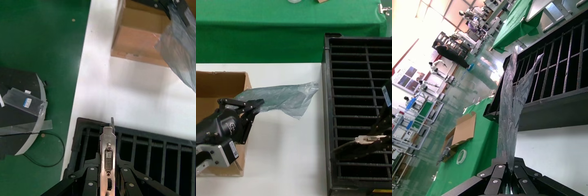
[INFO] foreground pick, the point at (x=416, y=31) vs the point at (x=444, y=129): The point at (x=444, y=129)
[INFO] foreground pick, the point at (x=410, y=183) vs the point at (x=571, y=126): The point at (x=571, y=126)
[INFO] foreground pick, the point at (x=428, y=112) vs the point at (x=407, y=73): The point at (x=428, y=112)
[INFO] camera range to the point at (x=392, y=125): 6.38 m
